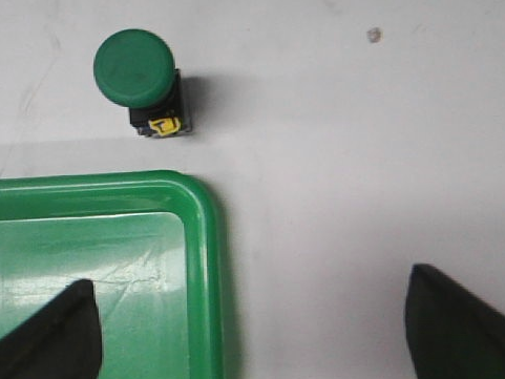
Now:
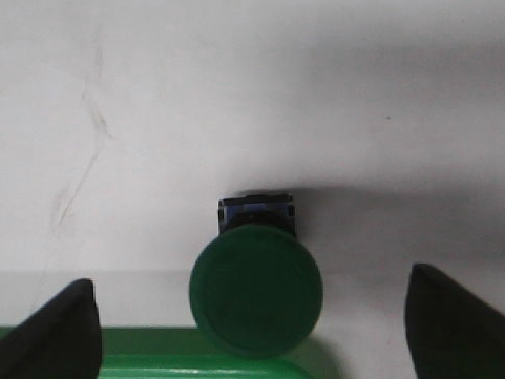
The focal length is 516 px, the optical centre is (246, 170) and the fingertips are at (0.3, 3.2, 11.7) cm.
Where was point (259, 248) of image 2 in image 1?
[135, 38]
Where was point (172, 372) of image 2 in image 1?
[92, 185]
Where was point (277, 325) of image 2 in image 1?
[146, 79]
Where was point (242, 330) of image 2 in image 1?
[124, 84]
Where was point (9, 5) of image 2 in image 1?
out of view
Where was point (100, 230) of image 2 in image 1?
[53, 113]
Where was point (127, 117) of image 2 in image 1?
[74, 38]
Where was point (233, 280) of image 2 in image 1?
[119, 56]
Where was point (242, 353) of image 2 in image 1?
[126, 98]
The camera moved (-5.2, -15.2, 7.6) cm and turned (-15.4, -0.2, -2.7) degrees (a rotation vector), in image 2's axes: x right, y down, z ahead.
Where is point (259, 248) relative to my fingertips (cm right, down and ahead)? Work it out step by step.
Match in image 1: (135, 38)
Lens distortion: small
With the camera's turn undone = (135, 38) rotated by (15.4, 0.2, 2.7) degrees = (135, -131)
Shift in y = -131 − 248 = -379 px
Pixels from centre = -131 − 170 = -301 px
Depth = (focal length × move down − pixels from centre × move ahead) ÷ shift = (516 × (-15.2) − (-301) × 7.6) ÷ (-379) = (-7843.2 − (-2287.6)) ÷ (-379) = -5555.6 ÷ (-379) = 14.7 cm
Right of the camera = (x − centre x) × depth ÷ focal length = (259 − 246) × 14.7 ÷ 516 = 0.4 cm
Down from the camera = (y − centre y) × depth ÷ focal length = (248 − 170) × 14.7 ÷ 516 = 2.2 cm
From the fingertips = (right, down, depth) − fingertips = (0.4, 2.2, 14.7) − (0.3, 3.2, 11.7) = (0.1, -1.0, 3.0) cm
Would the fingertips close on that exact spot? no
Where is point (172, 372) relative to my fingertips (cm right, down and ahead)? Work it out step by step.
Match in image 1: (92, 185)
Lens distortion: small
With the camera's turn undone = (92, 185) rotated by (15.4, 0.2, 2.7) degrees = (92, 36)
Shift in y = 36 − 372 = -336 px
Pixels from centre = 36 − 170 = -134 px
Depth = (focal length × move down − pixels from centre × move ahead) ÷ shift = (516 × (-15.2) − (-134) × 7.6) ÷ (-336) = (-7843.2 − (-1018.4)) ÷ (-336) = -6824.8 ÷ (-336) = 20.3 cm
Right of the camera = (x − centre x) × depth ÷ focal length = (172 − 246) × 20.3 ÷ 516 = -2.9 cm
Down from the camera = (y − centre y) × depth ÷ focal length = (372 − 170) × 20.3 ÷ 516 = 7.9 cm
From the fingertips = (right, down, depth) − fingertips = (-2.9, 7.9, 20.3) − (0.3, 3.2, 11.7) = (-3.2, 4.7, 8.6) cm
Would the fingertips close on that exact spot? no
